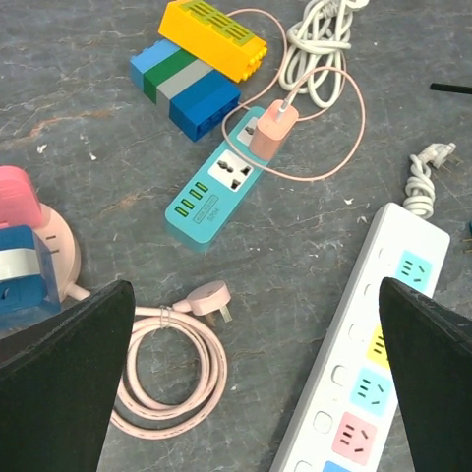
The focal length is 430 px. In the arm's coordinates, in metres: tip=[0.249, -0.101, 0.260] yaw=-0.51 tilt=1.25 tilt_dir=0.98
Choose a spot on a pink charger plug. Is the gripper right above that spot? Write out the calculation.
Pink charger plug: pixel (272, 129)
Where the gripper would land: (192, 354)
Offset right in the picture ~ 0.057 m
Offset up in the picture ~ 0.191 m
Picture right, in the arm's axes = (cos(yaw), sin(yaw)) = (cos(-0.51), sin(-0.51)) = (0.873, -0.488)
Picture up, in the arm's axes = (-sin(yaw), cos(yaw)) = (0.488, 0.873)
Move = offset right * picture right + offset up * picture up = 0.057 * (0.873, -0.488) + 0.191 * (0.488, 0.873) = (0.143, 0.139) m
Target = tip + move = (0.249, -0.101) + (0.143, 0.139) = (0.392, 0.038) m
Distance to move = sqrt(0.143**2 + 0.139**2) = 0.199 m
Lined up (within 0.02 m)? 0.199 >= 0.02, so no
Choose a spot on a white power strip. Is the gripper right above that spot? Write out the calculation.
White power strip: pixel (369, 365)
Where the gripper would land: (192, 354)
Offset right in the picture ~ 0.157 m
Offset up in the picture ~ -0.010 m
Picture right, in the arm's axes = (cos(yaw), sin(yaw)) = (cos(-0.51), sin(-0.51)) = (0.873, -0.488)
Picture up, in the arm's axes = (-sin(yaw), cos(yaw)) = (0.488, 0.873)
Move = offset right * picture right + offset up * picture up = 0.157 * (0.873, -0.488) + (-0.010) * (0.488, 0.873) = (0.132, -0.085) m
Target = tip + move = (0.249, -0.101) + (0.132, -0.085) = (0.381, -0.186) m
Distance to move = sqrt(0.132**2 + (-0.085)**2) = 0.157 m
Lined up (within 0.02 m)? 0.157 >= 0.02, so no
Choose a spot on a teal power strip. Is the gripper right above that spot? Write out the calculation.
Teal power strip: pixel (215, 188)
Where the gripper would land: (192, 354)
Offset right in the picture ~ 0.012 m
Offset up in the picture ~ 0.149 m
Picture right, in the arm's axes = (cos(yaw), sin(yaw)) = (cos(-0.51), sin(-0.51)) = (0.873, -0.488)
Picture up, in the arm's axes = (-sin(yaw), cos(yaw)) = (0.488, 0.873)
Move = offset right * picture right + offset up * picture up = 0.012 * (0.873, -0.488) + 0.149 * (0.488, 0.873) = (0.083, 0.124) m
Target = tip + move = (0.249, -0.101) + (0.083, 0.124) = (0.332, 0.023) m
Distance to move = sqrt(0.083**2 + 0.124**2) = 0.149 m
Lined up (within 0.02 m)? 0.149 >= 0.02, so no
